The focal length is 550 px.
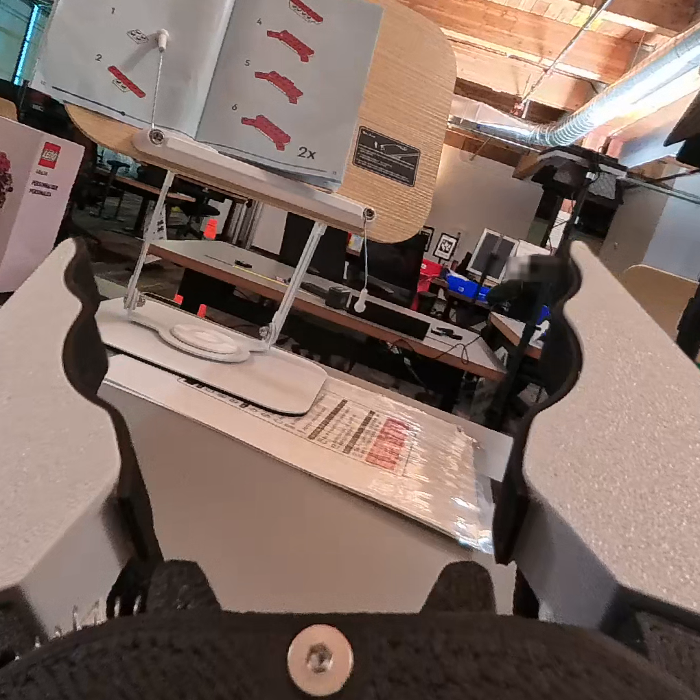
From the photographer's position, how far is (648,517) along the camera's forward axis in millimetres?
71

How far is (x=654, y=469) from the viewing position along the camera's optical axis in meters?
0.077

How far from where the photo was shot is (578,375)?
0.297 ft

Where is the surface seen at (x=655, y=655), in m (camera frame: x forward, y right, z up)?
(0.060, 0.030, -0.029)

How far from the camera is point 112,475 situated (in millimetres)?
73

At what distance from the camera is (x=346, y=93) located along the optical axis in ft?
1.449

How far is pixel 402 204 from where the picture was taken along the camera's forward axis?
1.713ft

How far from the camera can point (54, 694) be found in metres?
0.052

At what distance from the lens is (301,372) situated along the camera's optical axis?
0.534 metres

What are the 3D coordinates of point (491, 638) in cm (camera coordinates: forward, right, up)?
(5.6, 1.3, -2.6)

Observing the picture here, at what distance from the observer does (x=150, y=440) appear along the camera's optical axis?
0.321 m
